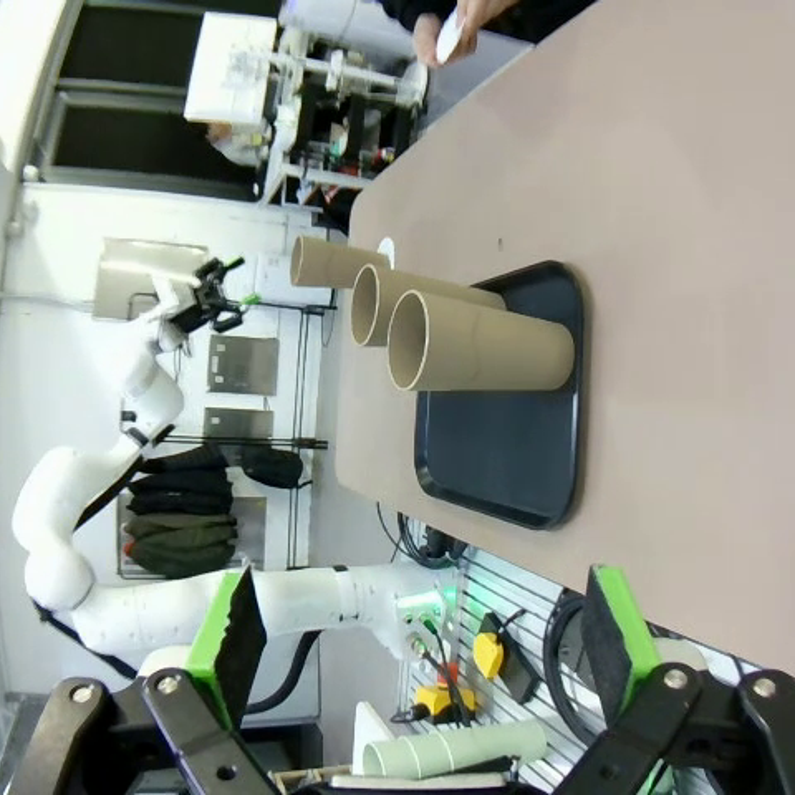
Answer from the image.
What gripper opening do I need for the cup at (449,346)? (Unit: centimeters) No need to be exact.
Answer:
Somewhere near 7 cm.
